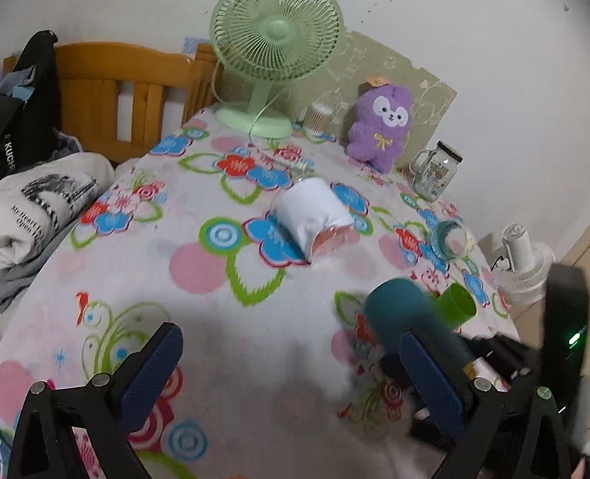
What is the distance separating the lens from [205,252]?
24.4 cm

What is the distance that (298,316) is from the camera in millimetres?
231

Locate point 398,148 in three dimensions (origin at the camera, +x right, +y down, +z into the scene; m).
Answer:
(0.240, -0.214, 0.551)

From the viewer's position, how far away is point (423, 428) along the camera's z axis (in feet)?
0.35

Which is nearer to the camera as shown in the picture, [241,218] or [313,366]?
[313,366]

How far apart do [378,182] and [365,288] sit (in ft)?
1.02

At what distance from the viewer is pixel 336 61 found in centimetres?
50.8

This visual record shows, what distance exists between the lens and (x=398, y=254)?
0.36 meters

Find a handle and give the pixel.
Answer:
(416, 158)

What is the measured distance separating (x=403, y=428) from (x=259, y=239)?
0.802 feet

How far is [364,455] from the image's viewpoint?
151mm

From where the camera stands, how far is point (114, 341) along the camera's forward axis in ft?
0.49

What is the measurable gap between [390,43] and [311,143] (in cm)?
33.1

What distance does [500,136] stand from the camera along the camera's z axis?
22.33 inches

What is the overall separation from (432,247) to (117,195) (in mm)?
476

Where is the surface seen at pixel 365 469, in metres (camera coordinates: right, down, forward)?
(0.058, 0.182, 0.142)

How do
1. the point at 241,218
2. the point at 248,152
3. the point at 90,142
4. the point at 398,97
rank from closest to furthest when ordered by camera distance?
1. the point at 241,218
2. the point at 248,152
3. the point at 398,97
4. the point at 90,142

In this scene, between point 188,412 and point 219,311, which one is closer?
point 188,412
